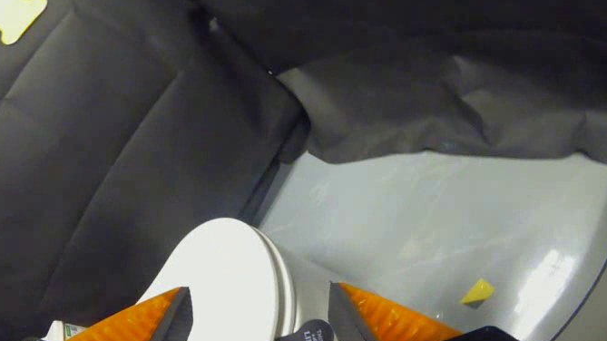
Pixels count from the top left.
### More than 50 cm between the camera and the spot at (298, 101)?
yep

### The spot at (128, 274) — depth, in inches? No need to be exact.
27 in

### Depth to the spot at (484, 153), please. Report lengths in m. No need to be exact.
0.53 m

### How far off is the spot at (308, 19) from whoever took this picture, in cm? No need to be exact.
55 cm

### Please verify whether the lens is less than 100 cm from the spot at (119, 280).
yep

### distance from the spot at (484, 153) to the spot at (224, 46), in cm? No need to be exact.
68 cm

